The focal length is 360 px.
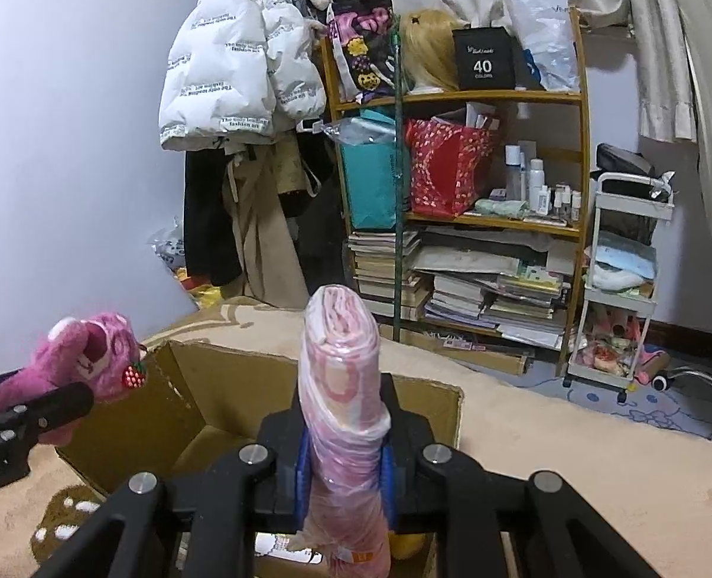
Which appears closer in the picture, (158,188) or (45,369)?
(45,369)

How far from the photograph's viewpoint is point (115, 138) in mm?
956

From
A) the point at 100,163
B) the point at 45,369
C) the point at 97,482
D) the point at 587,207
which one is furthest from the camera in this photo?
the point at 100,163

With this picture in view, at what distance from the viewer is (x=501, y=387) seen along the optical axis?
36.4 centimetres

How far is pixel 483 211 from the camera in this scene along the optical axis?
89.2cm

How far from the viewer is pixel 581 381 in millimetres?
866

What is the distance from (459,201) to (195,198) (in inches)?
30.03

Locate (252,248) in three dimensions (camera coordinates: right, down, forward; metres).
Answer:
(-0.333, -0.130, 1.142)

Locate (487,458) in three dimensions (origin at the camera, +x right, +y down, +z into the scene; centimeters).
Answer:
(11.5, 14.7, 28.0)

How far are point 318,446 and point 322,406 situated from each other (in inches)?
0.43

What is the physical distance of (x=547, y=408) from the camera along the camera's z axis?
1.048 ft

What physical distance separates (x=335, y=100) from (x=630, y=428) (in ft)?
3.25

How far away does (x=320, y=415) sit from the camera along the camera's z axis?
87mm

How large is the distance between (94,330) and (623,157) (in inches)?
37.00

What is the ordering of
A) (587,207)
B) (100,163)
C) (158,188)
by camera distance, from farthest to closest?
(158,188) > (100,163) > (587,207)

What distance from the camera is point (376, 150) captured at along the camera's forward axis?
2.878ft

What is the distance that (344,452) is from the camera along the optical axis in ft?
0.28

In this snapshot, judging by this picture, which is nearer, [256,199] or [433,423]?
[433,423]

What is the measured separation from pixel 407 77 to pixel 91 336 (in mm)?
965

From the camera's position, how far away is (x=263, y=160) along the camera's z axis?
1029 mm

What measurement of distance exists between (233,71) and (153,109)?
20.98 inches

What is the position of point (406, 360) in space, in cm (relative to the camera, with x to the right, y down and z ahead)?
(6.3, 8.9, 44.6)

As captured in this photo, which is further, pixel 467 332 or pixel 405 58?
pixel 467 332
